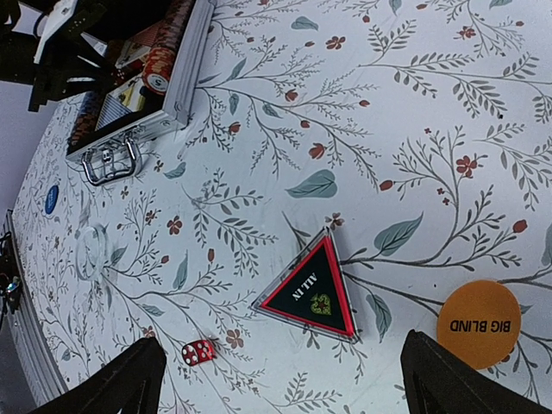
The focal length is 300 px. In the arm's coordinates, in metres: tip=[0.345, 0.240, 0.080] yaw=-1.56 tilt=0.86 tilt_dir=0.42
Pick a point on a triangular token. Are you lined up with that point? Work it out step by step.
Triangular token: pixel (309, 293)
Going straight down, the gripper lands at: (334, 333)
Offset right in the picture ≈ -0.014 m
Offset up in the picture ≈ 0.024 m
Picture right, in the arm's axes = (cos(yaw), sin(yaw)) = (cos(-1.56), sin(-1.56)) = (0.011, -1.000)
Picture up, in the arm's axes = (-sin(yaw), cos(yaw)) = (1.000, 0.011)
Move = offset right * picture right + offset up * picture up = -0.014 * (0.011, -1.000) + 0.024 * (1.000, 0.011) = (0.024, 0.014) m
Target = tip + move = (0.345, 0.240) + (0.024, 0.014) = (0.369, 0.254) m
Length of the move = sqrt(0.024^2 + 0.014^2) = 0.028 m
Lined up (within 0.02 m)? 0.028 >= 0.02, so no
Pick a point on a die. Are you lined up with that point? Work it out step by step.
Die: pixel (198, 351)
Going straight down, the gripper lands at: (334, 333)
Offset right in the picture ≈ -0.090 m
Offset up in the picture ≈ -0.015 m
Picture right, in the arm's axes = (cos(yaw), sin(yaw)) = (cos(-1.56), sin(-1.56)) = (0.011, -1.000)
Picture up, in the arm's axes = (-sin(yaw), cos(yaw)) = (1.000, 0.011)
Move = offset right * picture right + offset up * picture up = -0.090 * (0.011, -1.000) + (-0.015) * (1.000, 0.011) = (-0.016, 0.090) m
Target = tip + move = (0.345, 0.240) + (-0.016, 0.090) = (0.329, 0.330) m
Length of the move = sqrt((-0.016)^2 + 0.090^2) = 0.091 m
Lined up (within 0.02 m)? 0.091 >= 0.02, so no
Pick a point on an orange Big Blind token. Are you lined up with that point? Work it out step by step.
Orange Big Blind token: pixel (479, 316)
Going straight down, the gripper lands at: (334, 333)
Offset right in the picture ≈ 0.081 m
Offset up in the picture ≈ 0.001 m
Picture right, in the arm's axes = (cos(yaw), sin(yaw)) = (cos(-1.56), sin(-1.56)) = (0.011, -1.000)
Picture up, in the arm's axes = (-sin(yaw), cos(yaw)) = (1.000, 0.011)
Move = offset right * picture right + offset up * picture up = 0.081 * (0.011, -1.000) + 0.001 * (1.000, 0.011) = (0.002, -0.081) m
Target = tip + move = (0.345, 0.240) + (0.002, -0.081) = (0.347, 0.159) m
Length of the move = sqrt(0.002^2 + (-0.081)^2) = 0.081 m
Lined up (within 0.02 m)? 0.081 >= 0.02, so no
